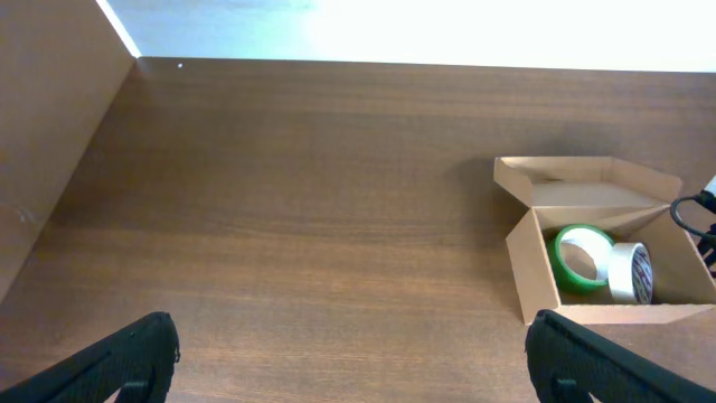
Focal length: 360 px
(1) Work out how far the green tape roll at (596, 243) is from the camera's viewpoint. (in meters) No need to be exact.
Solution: 0.51
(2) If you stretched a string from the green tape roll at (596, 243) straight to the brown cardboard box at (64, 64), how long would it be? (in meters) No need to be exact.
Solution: 0.91
